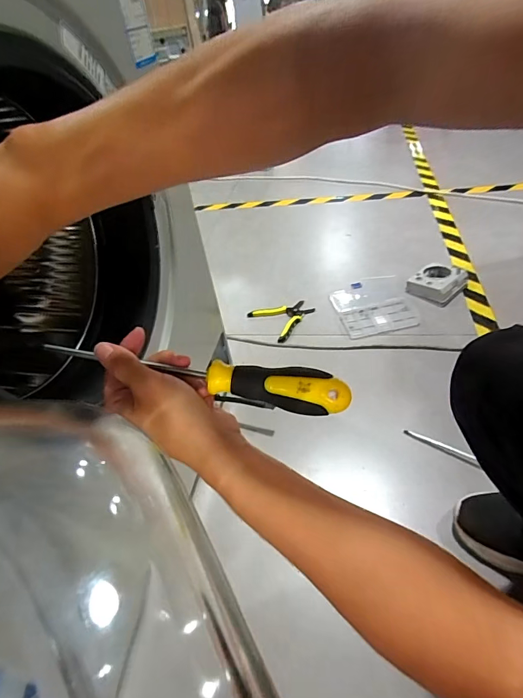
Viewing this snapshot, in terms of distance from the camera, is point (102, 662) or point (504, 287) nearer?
point (102, 662)

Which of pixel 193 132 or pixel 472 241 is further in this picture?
pixel 472 241

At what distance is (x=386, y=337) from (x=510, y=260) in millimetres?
456

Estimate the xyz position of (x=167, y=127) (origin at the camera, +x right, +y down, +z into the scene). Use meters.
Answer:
(-0.050, -0.118, 0.210)

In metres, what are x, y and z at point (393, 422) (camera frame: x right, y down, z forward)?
(0.249, 0.139, 0.746)

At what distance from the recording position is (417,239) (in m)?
1.211

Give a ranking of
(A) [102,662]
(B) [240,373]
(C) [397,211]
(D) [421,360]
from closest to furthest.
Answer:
(A) [102,662]
(B) [240,373]
(D) [421,360]
(C) [397,211]

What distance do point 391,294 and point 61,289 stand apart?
0.759 meters

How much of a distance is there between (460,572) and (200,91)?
319 millimetres

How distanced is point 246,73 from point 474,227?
1.185 meters

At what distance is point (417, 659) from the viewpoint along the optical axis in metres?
0.217

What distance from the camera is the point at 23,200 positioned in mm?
211

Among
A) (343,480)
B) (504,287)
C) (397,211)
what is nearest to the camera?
(343,480)

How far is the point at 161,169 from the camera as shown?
229mm

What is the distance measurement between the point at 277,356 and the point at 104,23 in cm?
64.9

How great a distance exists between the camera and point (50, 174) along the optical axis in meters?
0.212

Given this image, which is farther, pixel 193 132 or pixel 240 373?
pixel 240 373

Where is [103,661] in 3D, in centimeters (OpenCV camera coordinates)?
(-7.7, 15.3, 19.3)

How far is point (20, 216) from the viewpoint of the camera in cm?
21.3

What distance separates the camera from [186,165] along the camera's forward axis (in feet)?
0.761

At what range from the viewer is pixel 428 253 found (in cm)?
113.5

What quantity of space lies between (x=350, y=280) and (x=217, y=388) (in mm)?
872

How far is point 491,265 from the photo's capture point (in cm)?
104.8
